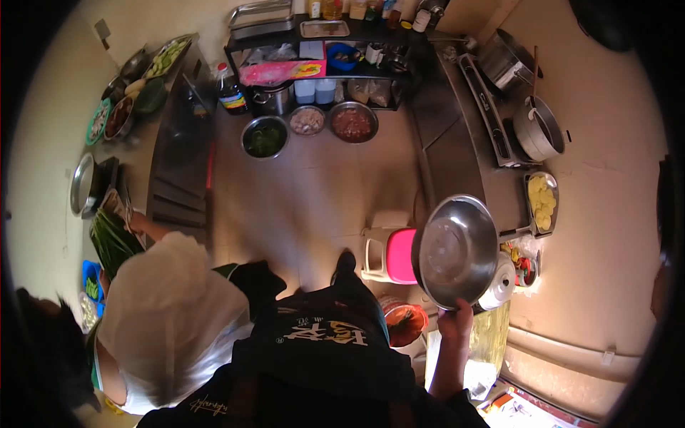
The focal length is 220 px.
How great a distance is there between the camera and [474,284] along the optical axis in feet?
1.369

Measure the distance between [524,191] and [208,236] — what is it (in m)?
1.960

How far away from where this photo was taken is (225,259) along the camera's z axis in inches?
54.30

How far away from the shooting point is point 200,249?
47.2 centimetres

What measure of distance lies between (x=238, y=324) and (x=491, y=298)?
3.639 ft

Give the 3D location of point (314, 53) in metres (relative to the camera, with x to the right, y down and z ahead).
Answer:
(-0.146, -0.928, 1.051)

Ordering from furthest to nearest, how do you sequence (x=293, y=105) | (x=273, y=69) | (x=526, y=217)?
(x=293, y=105) → (x=273, y=69) → (x=526, y=217)

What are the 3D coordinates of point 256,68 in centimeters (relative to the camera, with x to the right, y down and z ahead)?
(-48.2, -82.7, 101.3)

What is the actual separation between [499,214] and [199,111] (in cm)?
197.3

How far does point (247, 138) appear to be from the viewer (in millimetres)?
1458

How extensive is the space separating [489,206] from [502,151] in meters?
0.279

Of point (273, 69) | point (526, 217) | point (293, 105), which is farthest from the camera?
point (293, 105)

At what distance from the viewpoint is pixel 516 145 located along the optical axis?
77.9 cm

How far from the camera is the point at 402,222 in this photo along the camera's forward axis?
4.969ft

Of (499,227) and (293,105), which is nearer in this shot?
(499,227)

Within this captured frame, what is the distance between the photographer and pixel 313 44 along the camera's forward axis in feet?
3.546

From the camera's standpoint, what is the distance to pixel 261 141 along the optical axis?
147.6cm

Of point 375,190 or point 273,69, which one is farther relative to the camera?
point 375,190

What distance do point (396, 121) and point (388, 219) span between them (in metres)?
0.806

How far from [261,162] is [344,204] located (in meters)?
0.671

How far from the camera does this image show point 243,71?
39.06 inches

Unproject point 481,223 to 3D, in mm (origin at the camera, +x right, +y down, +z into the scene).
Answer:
(353, 32, 459)
